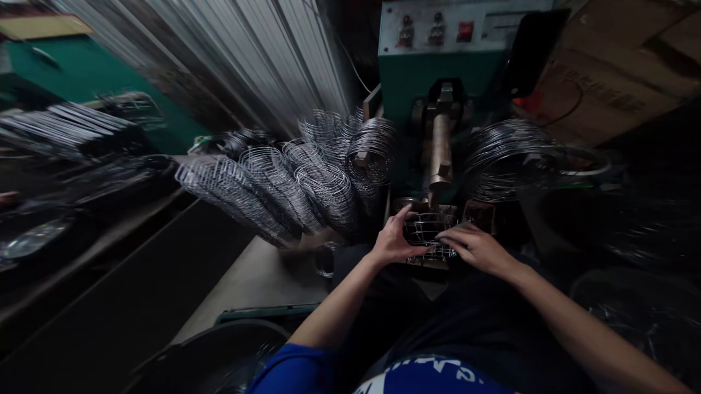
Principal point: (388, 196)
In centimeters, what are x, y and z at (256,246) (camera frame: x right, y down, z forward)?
(-84.5, 42.4, 109.5)

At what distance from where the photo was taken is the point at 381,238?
1.159 feet

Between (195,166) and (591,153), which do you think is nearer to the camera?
(195,166)

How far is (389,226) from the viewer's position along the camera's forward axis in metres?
0.350

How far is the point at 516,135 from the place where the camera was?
1.333 feet

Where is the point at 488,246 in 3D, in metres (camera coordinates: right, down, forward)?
(0.160, 0.106, 0.275)

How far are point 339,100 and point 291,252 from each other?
1.311 metres

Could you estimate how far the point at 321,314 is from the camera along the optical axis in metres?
0.287

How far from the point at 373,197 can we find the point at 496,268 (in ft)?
2.312

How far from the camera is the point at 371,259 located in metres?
0.333

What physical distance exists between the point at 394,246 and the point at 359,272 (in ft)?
0.288

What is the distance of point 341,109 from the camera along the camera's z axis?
1.171m

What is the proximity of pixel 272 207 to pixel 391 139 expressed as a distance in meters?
0.716

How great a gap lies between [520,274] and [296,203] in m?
0.840

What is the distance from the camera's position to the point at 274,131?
4.547 ft

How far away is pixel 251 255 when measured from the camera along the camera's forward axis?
3.530 ft

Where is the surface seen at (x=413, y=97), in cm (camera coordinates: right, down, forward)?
(6.8, -35.3, 46.3)

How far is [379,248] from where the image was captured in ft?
1.120

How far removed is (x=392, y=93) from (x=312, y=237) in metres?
1.094
